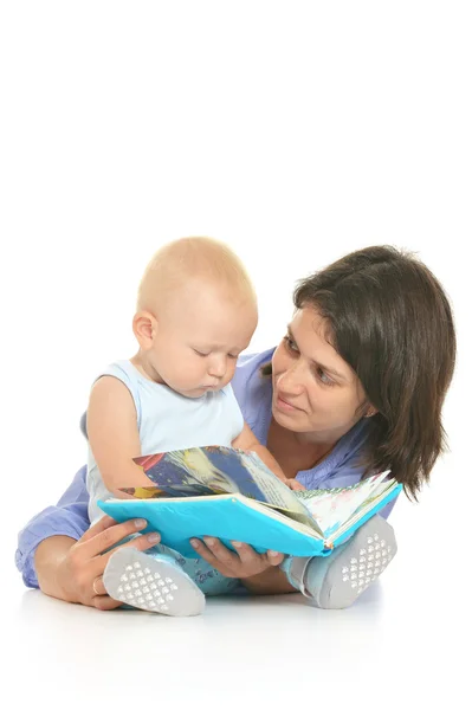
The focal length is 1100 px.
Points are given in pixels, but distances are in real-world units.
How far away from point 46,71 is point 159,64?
0.52 metres

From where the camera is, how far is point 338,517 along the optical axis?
2482 millimetres

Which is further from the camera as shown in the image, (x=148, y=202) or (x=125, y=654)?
(x=148, y=202)

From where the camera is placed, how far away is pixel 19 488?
439 cm

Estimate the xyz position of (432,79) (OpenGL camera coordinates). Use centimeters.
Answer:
(90, 126, -506)

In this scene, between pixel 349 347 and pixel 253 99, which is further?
pixel 253 99

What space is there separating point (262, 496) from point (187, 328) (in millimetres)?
450

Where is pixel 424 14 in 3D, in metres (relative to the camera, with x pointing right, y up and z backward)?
(0.85, 1.54, -5.00)

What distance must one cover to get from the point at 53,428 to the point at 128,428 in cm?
230

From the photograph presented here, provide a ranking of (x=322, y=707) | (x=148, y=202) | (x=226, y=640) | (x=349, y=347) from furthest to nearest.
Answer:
(x=148, y=202) > (x=349, y=347) > (x=226, y=640) > (x=322, y=707)

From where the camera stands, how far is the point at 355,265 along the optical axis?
9.68 feet

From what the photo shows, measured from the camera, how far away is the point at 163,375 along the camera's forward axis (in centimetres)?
261

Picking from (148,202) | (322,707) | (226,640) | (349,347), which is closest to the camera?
(322,707)

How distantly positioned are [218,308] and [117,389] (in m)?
0.31

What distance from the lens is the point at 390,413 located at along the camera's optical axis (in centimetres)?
292

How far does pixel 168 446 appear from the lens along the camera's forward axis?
2.67 meters

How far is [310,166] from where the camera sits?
5129mm

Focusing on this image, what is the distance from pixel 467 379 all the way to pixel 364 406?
2090 mm

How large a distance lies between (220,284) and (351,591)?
2.49 feet

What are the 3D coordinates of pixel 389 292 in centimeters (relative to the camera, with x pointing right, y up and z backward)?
(40, 16, -286)

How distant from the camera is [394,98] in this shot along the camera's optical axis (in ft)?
16.6

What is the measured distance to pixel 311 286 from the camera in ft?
9.66

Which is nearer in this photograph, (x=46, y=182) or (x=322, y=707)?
(x=322, y=707)
